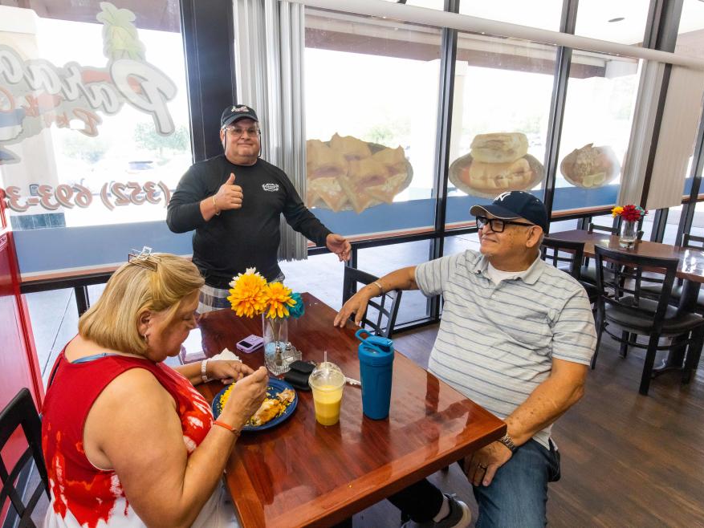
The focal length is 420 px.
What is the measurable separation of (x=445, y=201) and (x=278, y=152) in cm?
154

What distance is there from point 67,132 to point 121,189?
36 centimetres

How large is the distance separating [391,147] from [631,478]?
248cm

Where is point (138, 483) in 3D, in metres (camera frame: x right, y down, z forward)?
(-0.40, 0.41, 0.80)

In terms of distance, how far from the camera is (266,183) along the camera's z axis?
232cm

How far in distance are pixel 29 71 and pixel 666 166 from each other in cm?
578

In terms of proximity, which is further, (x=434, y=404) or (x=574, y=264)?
(x=574, y=264)

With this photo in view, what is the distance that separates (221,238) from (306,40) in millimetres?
1420

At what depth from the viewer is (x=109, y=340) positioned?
91 cm

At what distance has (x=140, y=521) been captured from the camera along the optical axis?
0.91 metres

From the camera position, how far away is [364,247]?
325cm

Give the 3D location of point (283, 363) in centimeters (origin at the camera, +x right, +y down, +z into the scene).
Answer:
(-23, 34, 143)

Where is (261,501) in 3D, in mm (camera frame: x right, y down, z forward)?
(-192, 505, 889)

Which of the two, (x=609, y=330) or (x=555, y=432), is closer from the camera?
(x=555, y=432)

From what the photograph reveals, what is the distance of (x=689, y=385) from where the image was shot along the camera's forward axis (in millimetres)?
2790

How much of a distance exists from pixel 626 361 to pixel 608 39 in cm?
302

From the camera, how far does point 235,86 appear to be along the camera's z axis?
2.50 m

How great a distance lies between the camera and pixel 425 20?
2.83 metres

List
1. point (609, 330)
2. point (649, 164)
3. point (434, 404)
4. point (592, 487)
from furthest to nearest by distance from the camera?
point (649, 164), point (609, 330), point (592, 487), point (434, 404)

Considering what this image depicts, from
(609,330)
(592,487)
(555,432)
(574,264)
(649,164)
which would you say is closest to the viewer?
(592,487)

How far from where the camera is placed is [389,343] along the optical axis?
111cm

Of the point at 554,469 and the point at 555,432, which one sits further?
the point at 555,432

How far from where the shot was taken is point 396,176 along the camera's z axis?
3221 millimetres
